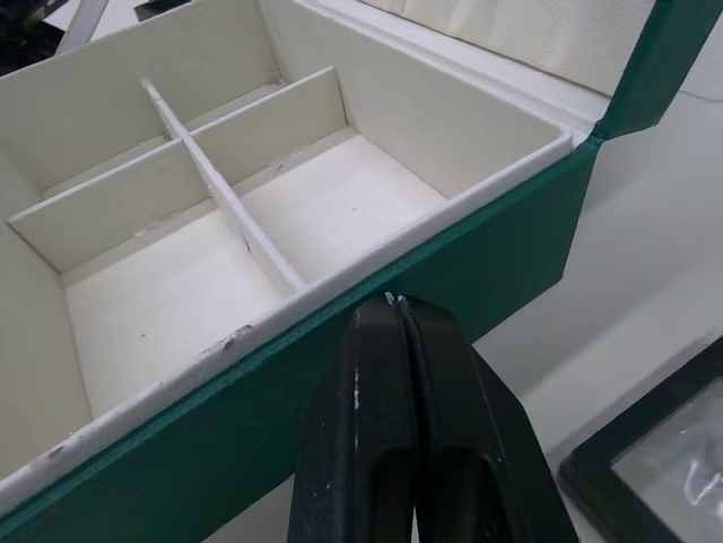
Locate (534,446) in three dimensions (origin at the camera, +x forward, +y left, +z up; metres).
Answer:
(0.062, -0.024, -0.025)

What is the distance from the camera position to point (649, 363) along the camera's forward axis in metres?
0.134

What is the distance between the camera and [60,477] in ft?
0.275

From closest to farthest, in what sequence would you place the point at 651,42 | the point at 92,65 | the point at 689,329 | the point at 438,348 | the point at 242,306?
the point at 438,348 < the point at 651,42 < the point at 689,329 < the point at 242,306 < the point at 92,65

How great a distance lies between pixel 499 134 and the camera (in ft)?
0.481

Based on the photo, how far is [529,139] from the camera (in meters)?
0.137

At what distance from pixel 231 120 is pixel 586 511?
0.193 metres

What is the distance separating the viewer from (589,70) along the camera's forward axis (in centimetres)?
11.3

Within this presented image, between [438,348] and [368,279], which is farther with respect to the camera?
[368,279]

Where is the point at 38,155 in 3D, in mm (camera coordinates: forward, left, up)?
(231, 170, 61)

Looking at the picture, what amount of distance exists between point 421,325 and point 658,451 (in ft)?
0.304

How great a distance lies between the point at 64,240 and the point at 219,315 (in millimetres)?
90

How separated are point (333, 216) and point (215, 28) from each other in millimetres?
131

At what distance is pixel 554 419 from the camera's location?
12.9 cm

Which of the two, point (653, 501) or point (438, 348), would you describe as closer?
point (438, 348)

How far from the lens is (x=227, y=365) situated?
9.1cm

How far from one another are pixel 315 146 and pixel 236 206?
0.265ft

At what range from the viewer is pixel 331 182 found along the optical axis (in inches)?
8.25

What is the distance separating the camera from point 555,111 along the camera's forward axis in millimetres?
118

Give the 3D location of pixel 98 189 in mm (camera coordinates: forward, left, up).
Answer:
(202, 121, 37)

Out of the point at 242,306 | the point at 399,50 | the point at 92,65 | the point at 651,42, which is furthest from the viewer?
the point at 92,65

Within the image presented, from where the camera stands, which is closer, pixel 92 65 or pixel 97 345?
pixel 97 345

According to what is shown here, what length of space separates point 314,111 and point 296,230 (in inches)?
2.57
